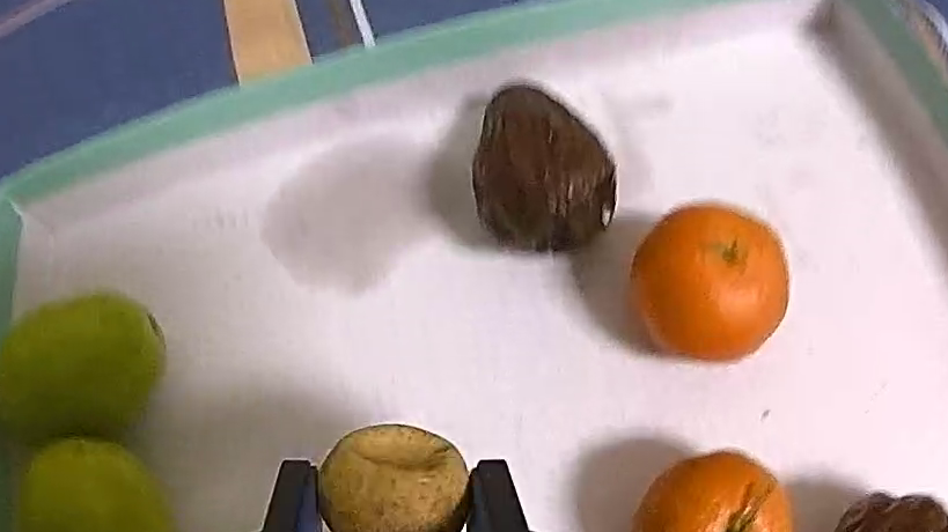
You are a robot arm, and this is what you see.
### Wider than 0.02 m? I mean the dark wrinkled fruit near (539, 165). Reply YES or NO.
YES

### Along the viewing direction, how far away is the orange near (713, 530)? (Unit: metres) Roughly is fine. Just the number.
0.12

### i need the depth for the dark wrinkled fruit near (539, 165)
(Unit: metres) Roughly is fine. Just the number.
0.17

